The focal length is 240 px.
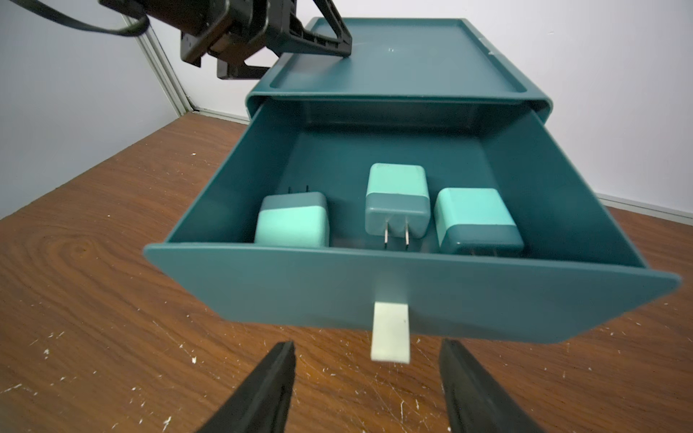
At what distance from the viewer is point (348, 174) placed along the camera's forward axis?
201 mm

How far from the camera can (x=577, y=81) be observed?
1.121 feet

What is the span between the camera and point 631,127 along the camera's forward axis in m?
0.348

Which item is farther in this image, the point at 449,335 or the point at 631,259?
the point at 449,335

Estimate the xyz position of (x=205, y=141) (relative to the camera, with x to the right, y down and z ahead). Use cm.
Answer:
(-36.1, -17.2, 59.0)

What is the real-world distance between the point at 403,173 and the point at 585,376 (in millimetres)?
289

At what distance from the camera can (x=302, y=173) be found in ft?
0.667

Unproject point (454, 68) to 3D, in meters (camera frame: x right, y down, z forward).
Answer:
(0.081, -0.111, 0.194)

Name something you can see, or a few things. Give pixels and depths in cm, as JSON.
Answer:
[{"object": "teal plugs", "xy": [397, 198], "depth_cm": 15.4}]

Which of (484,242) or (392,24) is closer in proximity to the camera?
(484,242)

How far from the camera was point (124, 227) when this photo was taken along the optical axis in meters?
0.401

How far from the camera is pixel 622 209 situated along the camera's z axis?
41.6 cm

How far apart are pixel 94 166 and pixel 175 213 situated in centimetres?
29.6

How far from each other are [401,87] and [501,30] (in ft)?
0.968

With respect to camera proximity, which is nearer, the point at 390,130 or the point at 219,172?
the point at 219,172

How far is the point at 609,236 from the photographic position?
0.334 feet

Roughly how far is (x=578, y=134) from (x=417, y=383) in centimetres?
42.2

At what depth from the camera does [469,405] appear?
0.236 feet
